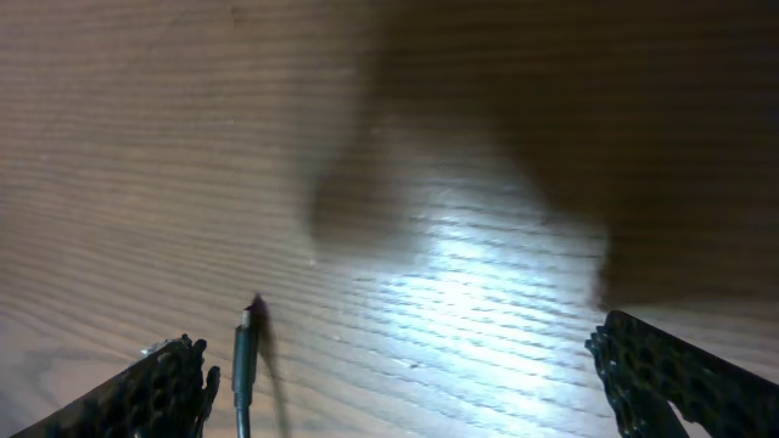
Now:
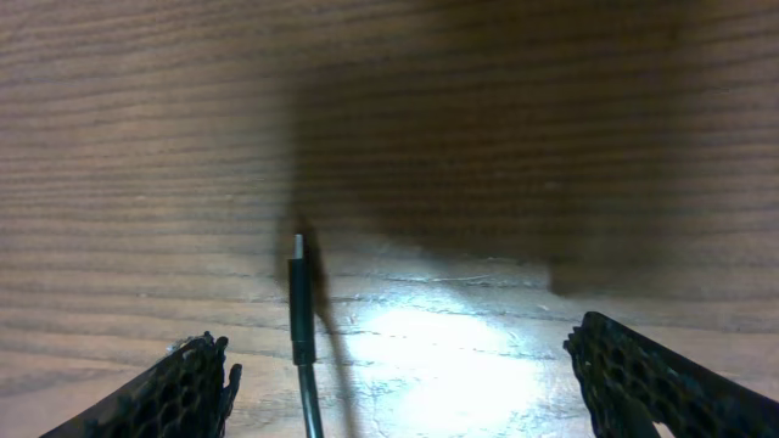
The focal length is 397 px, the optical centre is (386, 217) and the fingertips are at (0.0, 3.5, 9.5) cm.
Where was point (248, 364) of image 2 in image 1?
[227, 367]
